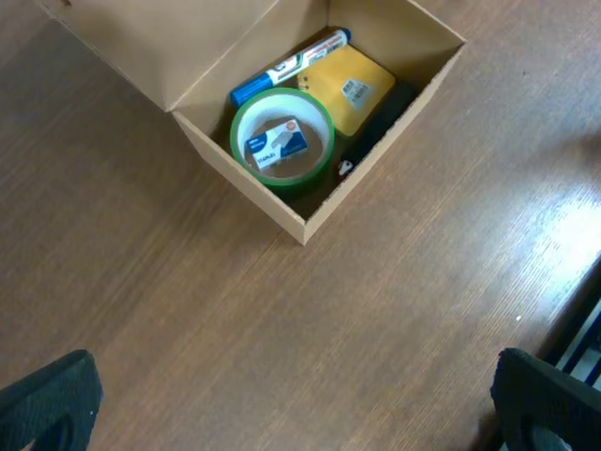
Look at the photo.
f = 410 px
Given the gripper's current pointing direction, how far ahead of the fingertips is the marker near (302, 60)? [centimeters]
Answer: 33.2
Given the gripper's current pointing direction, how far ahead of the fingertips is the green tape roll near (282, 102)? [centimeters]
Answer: 30.7
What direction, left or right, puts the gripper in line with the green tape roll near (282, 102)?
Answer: left
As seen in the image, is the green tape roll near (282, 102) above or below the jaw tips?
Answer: above
